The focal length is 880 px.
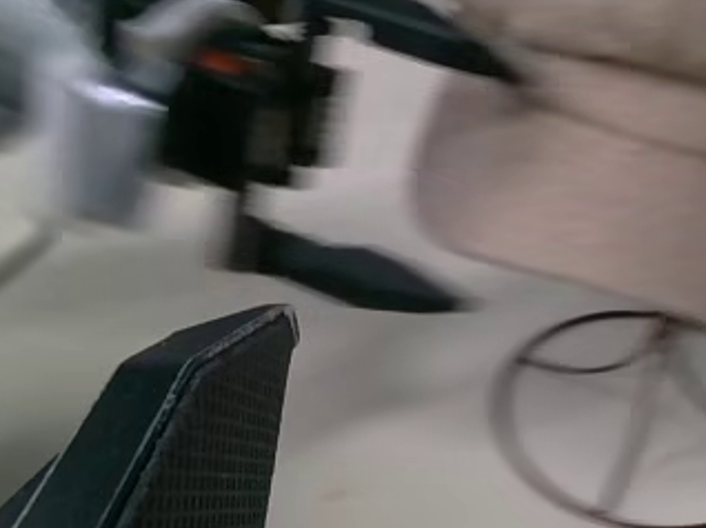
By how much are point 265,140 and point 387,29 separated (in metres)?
0.058

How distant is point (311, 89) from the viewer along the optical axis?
32.8cm

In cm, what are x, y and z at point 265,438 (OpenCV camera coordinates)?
(-0.9, 1.8, 9.4)

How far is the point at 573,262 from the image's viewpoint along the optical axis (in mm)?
298

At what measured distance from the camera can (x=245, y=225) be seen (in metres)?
0.339

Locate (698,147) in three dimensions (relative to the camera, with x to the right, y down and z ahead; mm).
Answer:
(116, -39, 282)

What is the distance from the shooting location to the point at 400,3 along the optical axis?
0.313 metres

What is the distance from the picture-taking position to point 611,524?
373 millimetres

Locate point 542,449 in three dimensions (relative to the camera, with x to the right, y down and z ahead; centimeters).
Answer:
(9.1, 8.9, 41.1)

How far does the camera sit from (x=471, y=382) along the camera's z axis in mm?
450

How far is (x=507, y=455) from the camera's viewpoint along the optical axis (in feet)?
1.348

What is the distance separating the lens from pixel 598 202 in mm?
296

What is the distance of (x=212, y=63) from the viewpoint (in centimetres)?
31.4
